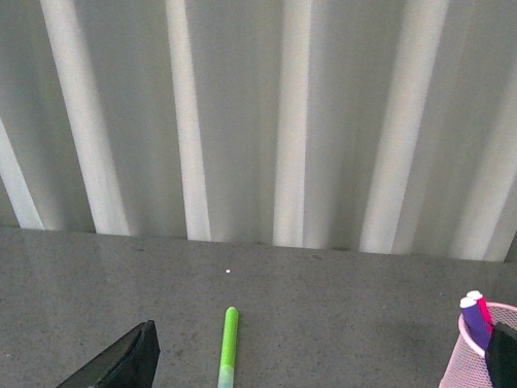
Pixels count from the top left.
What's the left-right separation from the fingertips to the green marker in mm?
65 mm left or so.
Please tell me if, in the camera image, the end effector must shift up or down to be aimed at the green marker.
It's down.
